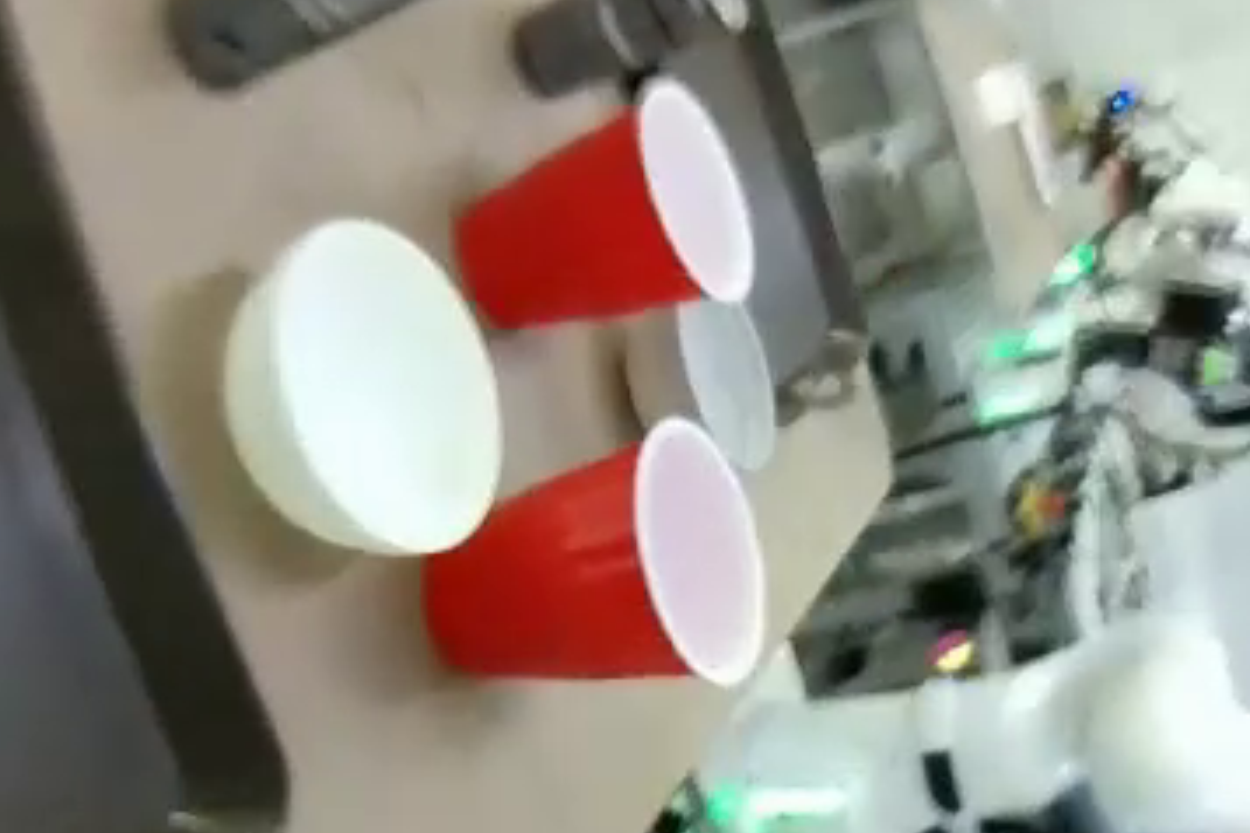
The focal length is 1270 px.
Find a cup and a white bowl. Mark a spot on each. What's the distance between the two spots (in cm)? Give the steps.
Cup: pixel (617, 568), depth ~ 42.5 cm
White bowl: pixel (358, 383), depth ~ 40.4 cm
Offset across the image ~ 10.4 cm
Depth offset = 42.5 - 40.4 = 2.1 cm
Straight-line distance = sqrt(offset across the image**2 + depth offset**2) = sqrt(10.4**2 + 2.1**2) = 10.6 cm
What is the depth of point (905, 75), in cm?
281.3
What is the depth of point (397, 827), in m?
0.434
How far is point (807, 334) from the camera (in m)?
0.975
